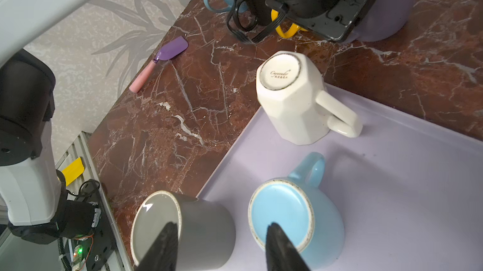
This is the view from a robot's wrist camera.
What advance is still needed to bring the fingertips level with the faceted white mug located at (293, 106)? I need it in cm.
14.6
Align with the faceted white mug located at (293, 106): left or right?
right
